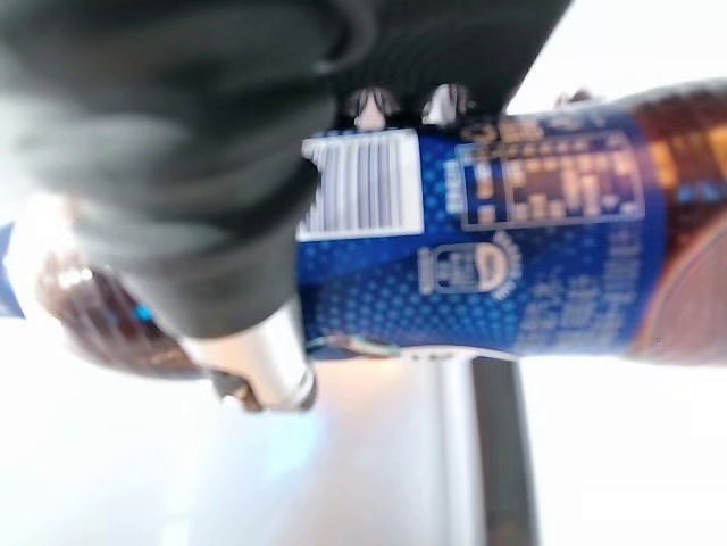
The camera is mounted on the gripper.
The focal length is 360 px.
How far away does point (419,146) sit from the point where this was shot (inches)? Don't use digits.

three inches

how far is point (425,251) from point (47,266) in real life
Give it in inches. Don't use digits.

four inches

Report the depth value at point (47,266). Give it in inches. Don't use digits.

four inches

